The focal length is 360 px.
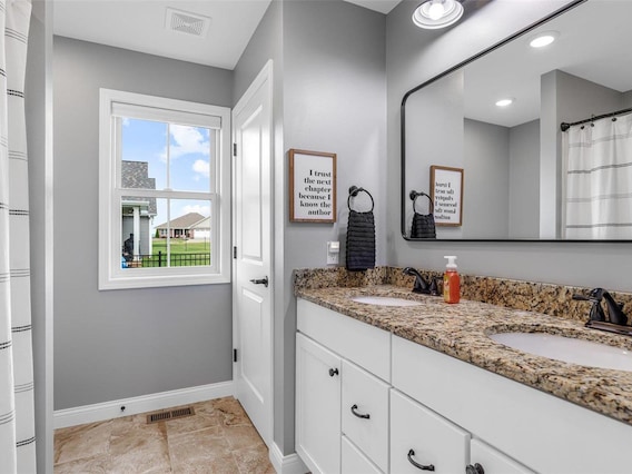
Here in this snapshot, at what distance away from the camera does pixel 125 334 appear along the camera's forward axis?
8.03 feet

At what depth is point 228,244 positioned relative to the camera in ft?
8.97

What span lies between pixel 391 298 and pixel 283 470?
1007 millimetres

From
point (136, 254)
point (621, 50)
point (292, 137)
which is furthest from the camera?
point (136, 254)

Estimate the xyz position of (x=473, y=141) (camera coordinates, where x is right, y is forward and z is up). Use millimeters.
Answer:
(696, 1580, 420)

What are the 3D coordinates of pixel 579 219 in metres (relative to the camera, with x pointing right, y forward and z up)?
(0.88, 1.20, 0.06)

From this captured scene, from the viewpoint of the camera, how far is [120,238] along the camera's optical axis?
8.18 feet

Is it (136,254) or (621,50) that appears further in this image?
(136,254)

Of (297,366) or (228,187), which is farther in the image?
(228,187)

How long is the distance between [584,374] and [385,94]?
1786 mm

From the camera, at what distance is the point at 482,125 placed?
1.54m

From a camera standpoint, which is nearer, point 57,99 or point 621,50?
point 621,50

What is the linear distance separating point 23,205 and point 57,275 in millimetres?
1496

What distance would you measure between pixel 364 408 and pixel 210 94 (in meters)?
2.40

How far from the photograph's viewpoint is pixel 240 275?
2.52 meters

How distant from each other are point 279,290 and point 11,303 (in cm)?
106

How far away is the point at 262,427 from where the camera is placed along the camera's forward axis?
2.13 metres

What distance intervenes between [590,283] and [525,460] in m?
0.71

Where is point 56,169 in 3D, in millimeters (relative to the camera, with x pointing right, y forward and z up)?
(-1621, 2258, 420)

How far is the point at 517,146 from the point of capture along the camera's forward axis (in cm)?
138

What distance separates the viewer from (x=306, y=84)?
1.84 metres

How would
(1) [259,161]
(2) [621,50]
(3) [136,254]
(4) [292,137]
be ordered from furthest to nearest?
(3) [136,254] → (1) [259,161] → (4) [292,137] → (2) [621,50]

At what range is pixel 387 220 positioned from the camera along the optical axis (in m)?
2.07
